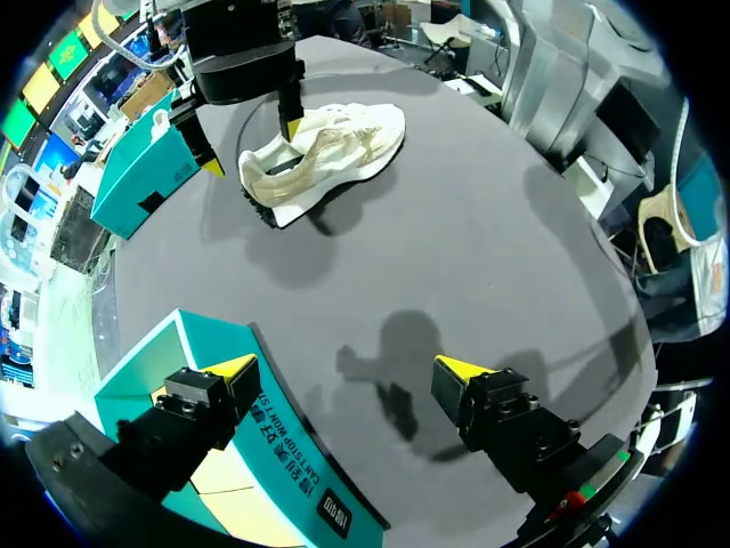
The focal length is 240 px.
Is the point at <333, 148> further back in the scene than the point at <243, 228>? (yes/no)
No
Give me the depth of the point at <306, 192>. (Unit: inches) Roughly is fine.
Around 13 inches
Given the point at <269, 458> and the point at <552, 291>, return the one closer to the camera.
The point at <269, 458>
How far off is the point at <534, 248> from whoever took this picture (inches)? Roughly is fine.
Around 12 inches
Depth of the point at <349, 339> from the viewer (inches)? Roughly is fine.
Around 11 inches
